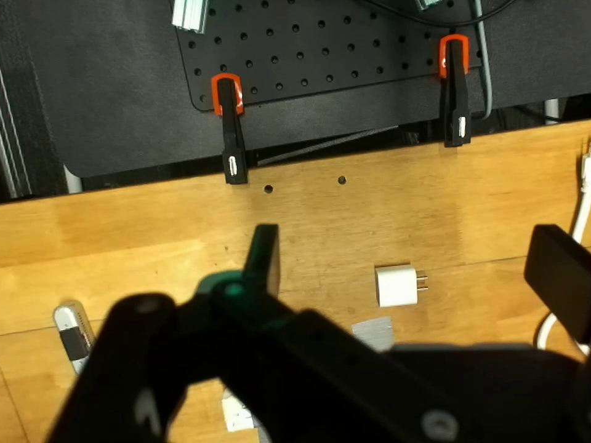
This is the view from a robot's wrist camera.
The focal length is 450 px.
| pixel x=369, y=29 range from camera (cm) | 45.6 |
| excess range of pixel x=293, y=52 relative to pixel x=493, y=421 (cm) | 39.2 |
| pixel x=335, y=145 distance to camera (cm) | 50.0 |
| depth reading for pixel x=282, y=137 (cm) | 49.3 |
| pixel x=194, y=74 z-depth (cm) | 47.8 |
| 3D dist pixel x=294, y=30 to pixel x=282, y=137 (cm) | 10.9 |
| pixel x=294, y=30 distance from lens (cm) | 46.7 |
